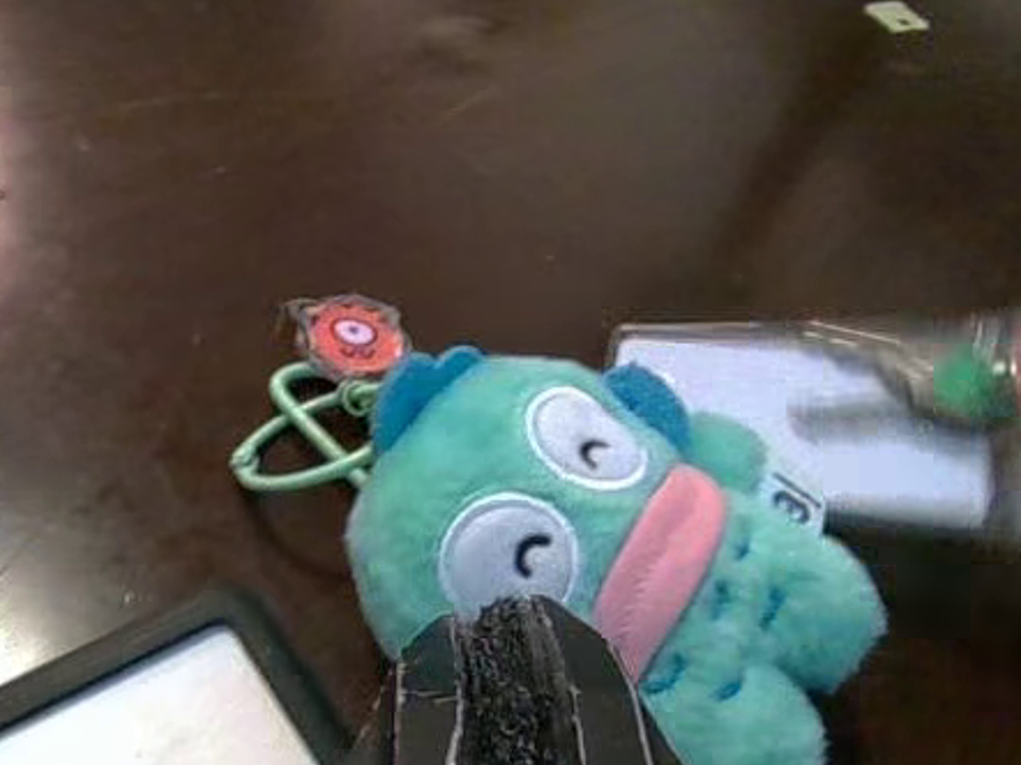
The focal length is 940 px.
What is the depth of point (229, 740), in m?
0.154
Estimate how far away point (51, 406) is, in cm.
19.4
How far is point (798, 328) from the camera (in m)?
0.254
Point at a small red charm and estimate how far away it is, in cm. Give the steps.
Location: (351, 337)
Edges: (297, 343), (402, 331)
Span in pixels = √((402 − 297)² + (343 − 331)²) = 106 px
Actual span ≈ 2.6 cm
Distance = focal length × actual span / span in pixels = 940 × 2.6 / 106 = 23.1 cm
